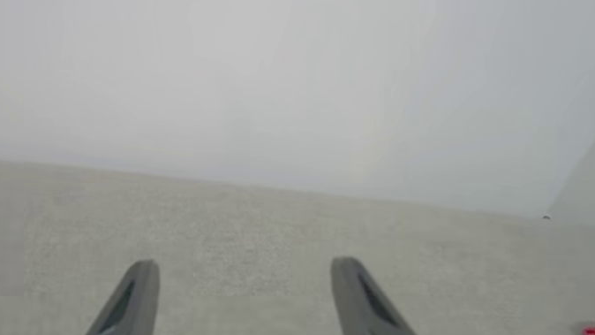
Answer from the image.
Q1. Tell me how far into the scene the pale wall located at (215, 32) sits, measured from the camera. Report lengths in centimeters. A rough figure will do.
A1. About 49 centimeters from the camera.

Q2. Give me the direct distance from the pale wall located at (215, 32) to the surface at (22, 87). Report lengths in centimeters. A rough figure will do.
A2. 22 centimeters

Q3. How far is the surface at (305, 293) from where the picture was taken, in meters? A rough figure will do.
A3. 0.27 meters from the camera.

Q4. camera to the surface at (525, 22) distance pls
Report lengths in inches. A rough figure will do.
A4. The surface at (525, 22) sits about 24 inches away.

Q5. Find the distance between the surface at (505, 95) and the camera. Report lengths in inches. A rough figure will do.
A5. 26 inches or so.

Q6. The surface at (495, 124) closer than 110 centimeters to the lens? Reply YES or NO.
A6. YES

